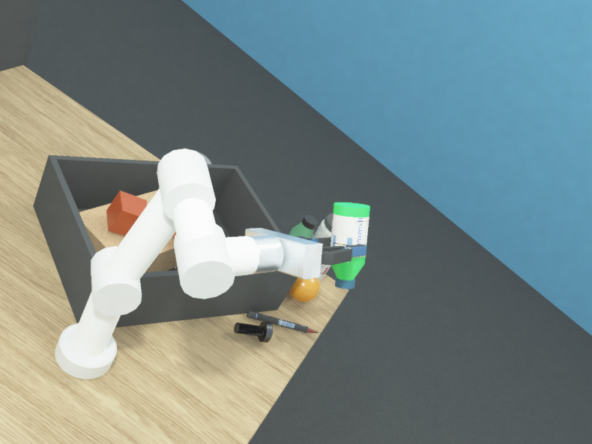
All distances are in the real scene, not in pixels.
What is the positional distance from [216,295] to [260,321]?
1.506ft

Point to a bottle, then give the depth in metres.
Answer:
(349, 234), 1.017 metres

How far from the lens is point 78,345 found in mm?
1024

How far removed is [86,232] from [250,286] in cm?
30.9

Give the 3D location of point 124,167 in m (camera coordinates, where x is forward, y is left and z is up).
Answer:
(1.298, 0.324, 0.102)

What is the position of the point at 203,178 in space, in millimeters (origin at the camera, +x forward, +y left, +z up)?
(868, 117, 55)

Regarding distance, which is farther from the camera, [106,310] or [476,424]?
[476,424]

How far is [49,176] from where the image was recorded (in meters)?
1.205

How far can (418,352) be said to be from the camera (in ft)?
9.400

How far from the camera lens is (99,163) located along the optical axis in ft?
4.144

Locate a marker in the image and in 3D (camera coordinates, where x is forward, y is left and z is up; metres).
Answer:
[279, 322], at (1.315, 0.031, -0.191)

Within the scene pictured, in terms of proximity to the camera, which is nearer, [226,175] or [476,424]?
[226,175]

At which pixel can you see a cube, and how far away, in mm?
(124,212), 1159 mm

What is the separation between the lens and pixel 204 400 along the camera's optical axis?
3.639 feet

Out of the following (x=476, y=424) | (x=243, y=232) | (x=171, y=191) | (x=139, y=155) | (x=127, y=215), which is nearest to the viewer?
(x=171, y=191)

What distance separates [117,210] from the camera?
1.172m

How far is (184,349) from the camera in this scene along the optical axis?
1172mm

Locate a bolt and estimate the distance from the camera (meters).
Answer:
[255, 330], 1.248 meters

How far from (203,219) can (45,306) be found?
0.407 metres

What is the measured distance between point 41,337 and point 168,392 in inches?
8.37

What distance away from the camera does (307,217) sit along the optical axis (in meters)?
1.403
